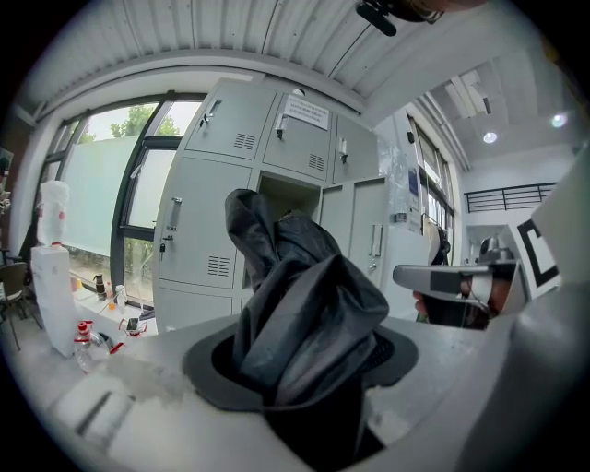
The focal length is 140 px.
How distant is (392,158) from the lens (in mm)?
767

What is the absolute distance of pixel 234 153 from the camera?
41.3cm

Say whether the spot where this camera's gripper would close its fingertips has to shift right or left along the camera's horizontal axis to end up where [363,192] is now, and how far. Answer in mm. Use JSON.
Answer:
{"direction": "right", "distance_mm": 202}

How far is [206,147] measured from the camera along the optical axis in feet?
1.244

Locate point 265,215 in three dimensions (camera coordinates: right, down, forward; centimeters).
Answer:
(-2.3, -1.6, 9.7)

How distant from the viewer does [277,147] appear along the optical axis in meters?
0.463

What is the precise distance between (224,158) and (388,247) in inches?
30.36

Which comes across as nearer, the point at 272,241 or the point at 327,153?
the point at 272,241

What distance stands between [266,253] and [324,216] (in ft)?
1.470

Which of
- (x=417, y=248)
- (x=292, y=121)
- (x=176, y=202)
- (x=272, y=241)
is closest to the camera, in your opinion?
(x=272, y=241)

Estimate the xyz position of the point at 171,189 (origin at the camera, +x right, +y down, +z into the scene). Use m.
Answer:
(-0.404, -0.156, 0.345)

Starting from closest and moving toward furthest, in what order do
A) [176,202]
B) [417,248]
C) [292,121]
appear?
[176,202] → [292,121] → [417,248]

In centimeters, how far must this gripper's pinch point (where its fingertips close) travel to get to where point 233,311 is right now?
42.0

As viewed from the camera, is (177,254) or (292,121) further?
(292,121)

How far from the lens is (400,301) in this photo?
2.087 ft

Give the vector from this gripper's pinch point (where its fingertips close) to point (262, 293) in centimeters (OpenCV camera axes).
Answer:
(-2.9, -2.1, -3.3)

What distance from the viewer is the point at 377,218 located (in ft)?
1.187

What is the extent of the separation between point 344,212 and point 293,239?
1.258 feet

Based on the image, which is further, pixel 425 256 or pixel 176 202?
pixel 425 256

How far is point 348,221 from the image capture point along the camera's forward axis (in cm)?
42.4

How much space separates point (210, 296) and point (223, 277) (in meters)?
0.080

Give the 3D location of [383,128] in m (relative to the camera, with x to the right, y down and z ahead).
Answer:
(1.037, -1.330, 1.273)

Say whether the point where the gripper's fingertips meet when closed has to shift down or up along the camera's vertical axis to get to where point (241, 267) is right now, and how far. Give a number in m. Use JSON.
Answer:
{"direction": "down", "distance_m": 0.043}

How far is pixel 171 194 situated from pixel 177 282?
0.281 m

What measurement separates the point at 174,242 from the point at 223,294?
0.746 ft

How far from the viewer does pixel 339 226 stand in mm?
449

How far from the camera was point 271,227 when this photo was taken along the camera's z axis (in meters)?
0.097
